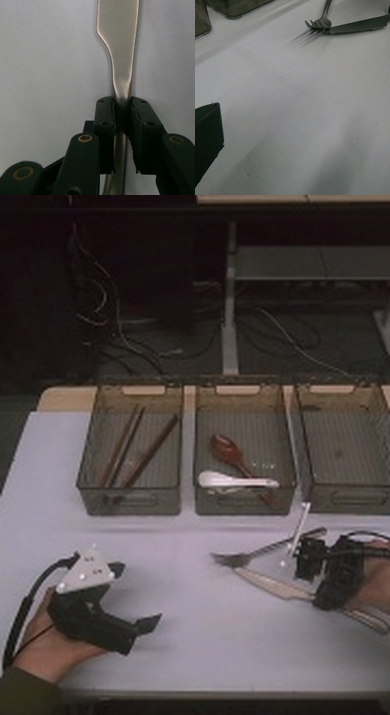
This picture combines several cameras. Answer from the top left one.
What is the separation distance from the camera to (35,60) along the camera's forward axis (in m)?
0.099

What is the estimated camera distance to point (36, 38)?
9.6cm

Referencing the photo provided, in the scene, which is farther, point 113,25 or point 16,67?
point 16,67

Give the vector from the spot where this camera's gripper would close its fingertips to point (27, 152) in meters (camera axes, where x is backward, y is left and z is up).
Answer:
(-0.001, 0.056, -0.028)

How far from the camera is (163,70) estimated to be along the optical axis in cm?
9.7

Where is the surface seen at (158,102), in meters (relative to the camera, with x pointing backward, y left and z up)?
(-0.101, -0.035, -0.003)

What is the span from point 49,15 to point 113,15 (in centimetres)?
3.7

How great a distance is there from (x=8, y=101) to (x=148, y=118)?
8.1 cm

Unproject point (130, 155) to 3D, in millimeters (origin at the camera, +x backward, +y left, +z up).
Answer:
(-92, -17, -30)

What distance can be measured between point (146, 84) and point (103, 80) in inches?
0.98

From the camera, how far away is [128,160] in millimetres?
93

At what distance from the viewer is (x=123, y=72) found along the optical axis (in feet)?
0.279

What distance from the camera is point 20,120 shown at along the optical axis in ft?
0.354

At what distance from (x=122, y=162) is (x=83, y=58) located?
5.9 cm

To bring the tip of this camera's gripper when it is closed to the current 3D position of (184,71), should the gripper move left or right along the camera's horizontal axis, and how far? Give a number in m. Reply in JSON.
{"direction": "right", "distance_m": 0.036}

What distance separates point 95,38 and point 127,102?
0.127 feet

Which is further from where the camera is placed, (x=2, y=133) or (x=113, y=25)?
(x=2, y=133)

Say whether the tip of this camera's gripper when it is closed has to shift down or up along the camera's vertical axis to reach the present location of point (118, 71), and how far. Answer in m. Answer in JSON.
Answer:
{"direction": "up", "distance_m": 0.019}

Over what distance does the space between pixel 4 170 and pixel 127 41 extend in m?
0.110

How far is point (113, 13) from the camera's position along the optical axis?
0.076 m

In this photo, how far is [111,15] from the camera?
0.076 meters

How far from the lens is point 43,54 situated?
98mm

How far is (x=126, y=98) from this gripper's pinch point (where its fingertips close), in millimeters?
29

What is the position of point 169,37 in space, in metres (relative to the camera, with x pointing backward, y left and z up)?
(-0.093, -0.038, 0.032)
